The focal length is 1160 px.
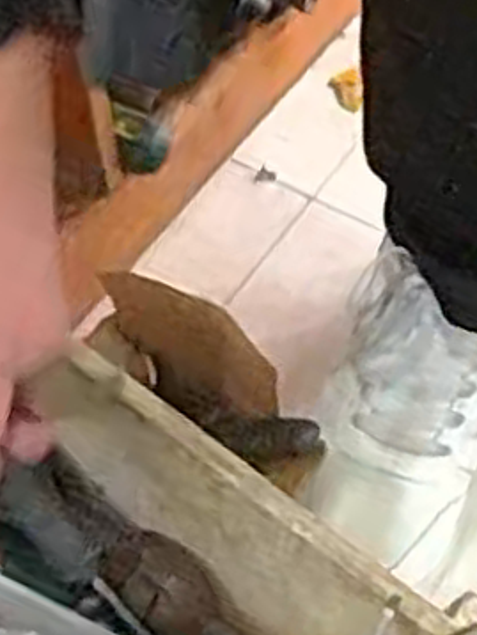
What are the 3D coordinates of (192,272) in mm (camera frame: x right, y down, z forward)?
(-31, -30, 791)

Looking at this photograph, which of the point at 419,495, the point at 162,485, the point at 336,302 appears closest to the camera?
the point at 162,485

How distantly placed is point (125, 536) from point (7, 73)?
276mm

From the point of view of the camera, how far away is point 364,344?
62.2cm

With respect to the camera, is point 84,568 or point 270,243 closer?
point 84,568

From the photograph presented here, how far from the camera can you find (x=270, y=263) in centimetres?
78.0

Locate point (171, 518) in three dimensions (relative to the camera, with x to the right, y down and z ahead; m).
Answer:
(-0.030, 0.089, 0.507)

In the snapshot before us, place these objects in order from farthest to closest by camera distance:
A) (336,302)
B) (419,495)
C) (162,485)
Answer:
(336,302), (419,495), (162,485)

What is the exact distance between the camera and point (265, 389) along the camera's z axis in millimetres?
567

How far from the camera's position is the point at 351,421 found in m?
0.621

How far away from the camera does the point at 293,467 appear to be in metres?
0.543

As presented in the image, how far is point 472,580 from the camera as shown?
0.645 metres

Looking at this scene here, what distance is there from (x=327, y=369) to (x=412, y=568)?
0.477ft

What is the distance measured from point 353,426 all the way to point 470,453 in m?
0.064

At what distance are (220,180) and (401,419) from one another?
264mm

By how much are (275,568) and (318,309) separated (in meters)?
0.300

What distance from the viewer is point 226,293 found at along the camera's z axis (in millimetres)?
778

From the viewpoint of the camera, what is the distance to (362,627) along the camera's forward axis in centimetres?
46.7

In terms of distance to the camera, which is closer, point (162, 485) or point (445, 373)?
point (162, 485)

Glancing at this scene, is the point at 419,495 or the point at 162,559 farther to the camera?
the point at 419,495

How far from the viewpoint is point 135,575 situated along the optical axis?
20.61 inches

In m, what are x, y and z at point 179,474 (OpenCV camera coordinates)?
(-0.024, 0.063, 0.464)

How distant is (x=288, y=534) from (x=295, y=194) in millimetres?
384
